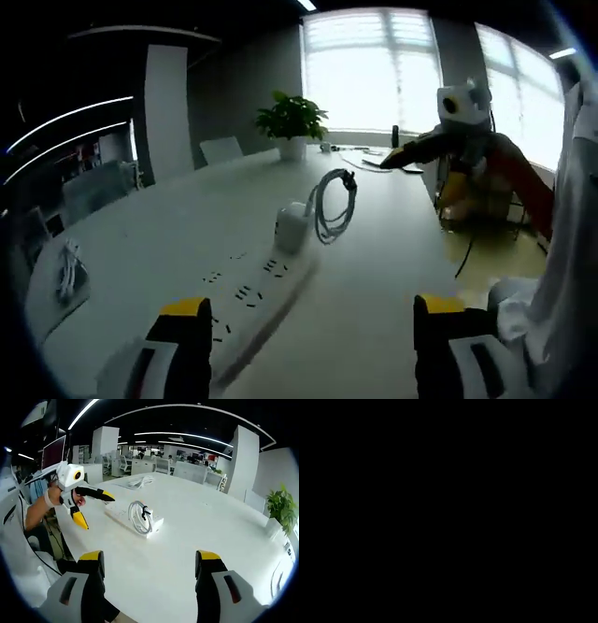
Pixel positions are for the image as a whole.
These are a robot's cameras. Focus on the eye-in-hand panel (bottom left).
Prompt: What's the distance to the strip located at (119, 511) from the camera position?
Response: 31.8 cm

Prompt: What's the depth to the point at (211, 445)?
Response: 339.9 cm

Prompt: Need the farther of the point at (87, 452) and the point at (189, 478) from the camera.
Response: the point at (87, 452)

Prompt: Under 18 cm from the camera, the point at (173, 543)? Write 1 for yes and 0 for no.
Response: 0

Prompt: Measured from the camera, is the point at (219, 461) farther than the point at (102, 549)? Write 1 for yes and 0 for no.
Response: 1

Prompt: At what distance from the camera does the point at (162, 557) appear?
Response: 21.4 cm

